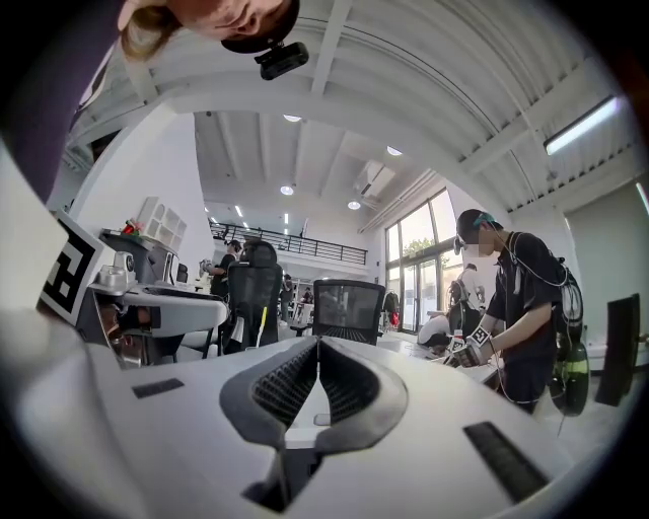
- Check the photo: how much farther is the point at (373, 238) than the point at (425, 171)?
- 2.98 m
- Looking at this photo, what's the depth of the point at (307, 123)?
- 3.45 m
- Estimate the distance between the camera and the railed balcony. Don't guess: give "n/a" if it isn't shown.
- 6.19 m
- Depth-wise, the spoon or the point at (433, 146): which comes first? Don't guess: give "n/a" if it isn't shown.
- n/a
